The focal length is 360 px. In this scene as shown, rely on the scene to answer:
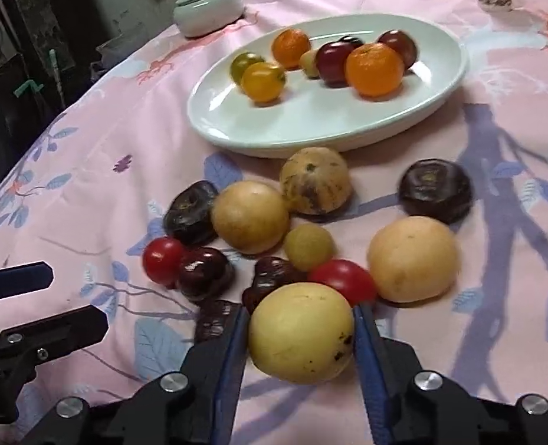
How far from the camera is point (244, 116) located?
32.5cm

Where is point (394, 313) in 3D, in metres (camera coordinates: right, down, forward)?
(0.058, 0.044, 0.164)

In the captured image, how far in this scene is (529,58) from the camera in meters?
0.263

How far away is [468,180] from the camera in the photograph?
0.182 meters

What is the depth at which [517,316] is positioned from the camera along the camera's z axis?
0.138 m

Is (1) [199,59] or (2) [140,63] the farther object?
(2) [140,63]

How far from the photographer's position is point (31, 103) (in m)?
1.614

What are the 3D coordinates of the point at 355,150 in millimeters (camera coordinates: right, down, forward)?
(58, -52, 251)

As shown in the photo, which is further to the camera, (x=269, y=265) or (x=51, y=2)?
(x=51, y=2)

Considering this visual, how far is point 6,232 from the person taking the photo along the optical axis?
1.156 ft

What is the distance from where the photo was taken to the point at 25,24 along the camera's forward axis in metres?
1.371

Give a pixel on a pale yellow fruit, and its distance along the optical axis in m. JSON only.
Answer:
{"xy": [302, 332], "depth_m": 0.109}

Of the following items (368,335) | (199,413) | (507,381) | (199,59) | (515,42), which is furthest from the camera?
(199,59)

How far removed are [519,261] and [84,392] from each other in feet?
0.802

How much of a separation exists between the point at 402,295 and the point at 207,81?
29.7cm

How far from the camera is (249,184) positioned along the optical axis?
0.216m

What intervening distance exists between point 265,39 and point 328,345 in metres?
0.378

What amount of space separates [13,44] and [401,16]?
2174 millimetres
